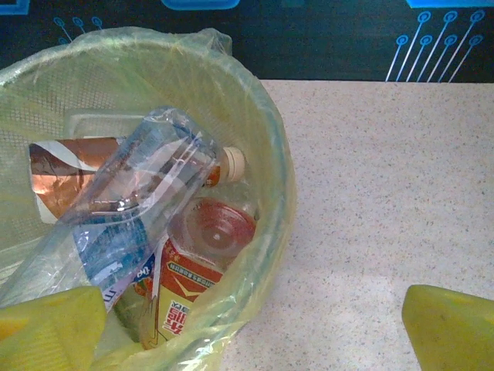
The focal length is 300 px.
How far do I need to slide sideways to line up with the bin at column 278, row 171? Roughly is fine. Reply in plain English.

Relative to the jaws, the side-to-side position of the bin at column 278, row 171 is 15 mm to the right.

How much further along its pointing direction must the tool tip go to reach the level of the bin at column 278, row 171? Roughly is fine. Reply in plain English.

The approach-axis offset between the TCP and the bin at column 278, row 171 is 88 mm.

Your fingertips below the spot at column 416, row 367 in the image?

No.

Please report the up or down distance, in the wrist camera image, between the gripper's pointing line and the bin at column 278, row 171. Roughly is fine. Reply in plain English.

The TCP, moving up or down in the tool frame to center on the bin at column 278, row 171, needs to go 6 mm up.

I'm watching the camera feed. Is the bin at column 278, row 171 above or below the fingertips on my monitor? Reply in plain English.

In the photo, the bin at column 278, row 171 is above the fingertips.

